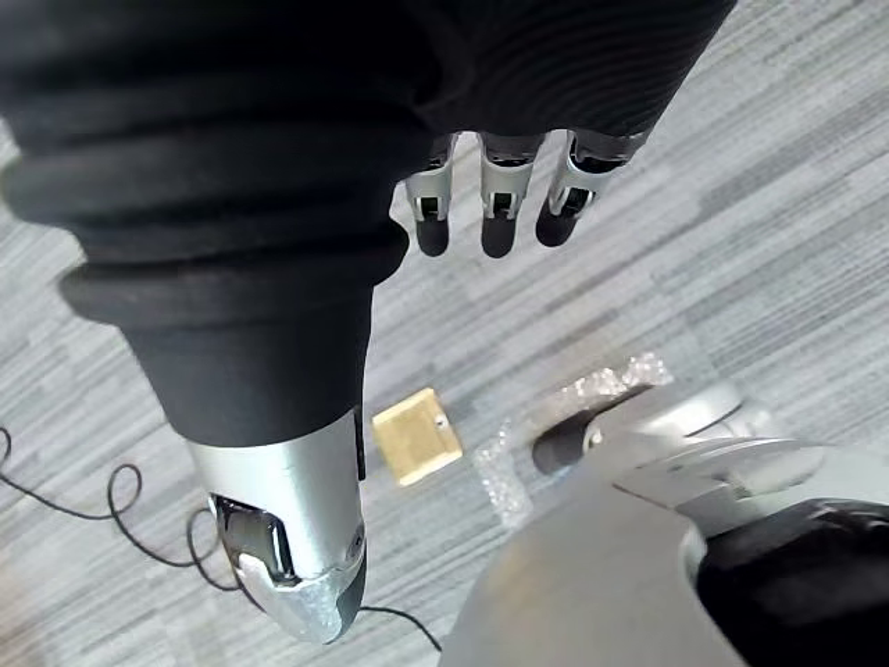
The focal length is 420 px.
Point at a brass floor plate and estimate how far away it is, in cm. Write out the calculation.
Pixel: (414, 437)
Edges: (398, 404), (434, 471)
Size in pixels = √((434 - 398)² + (471 - 404)²) = 76 px
Physical size ≈ 11.7 cm
Distance = focal length × physical size / size in pixels = 420 × 11.7 / 76 = 64.7 cm
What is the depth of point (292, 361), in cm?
5.5
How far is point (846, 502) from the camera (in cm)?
12.2
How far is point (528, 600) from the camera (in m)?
0.116
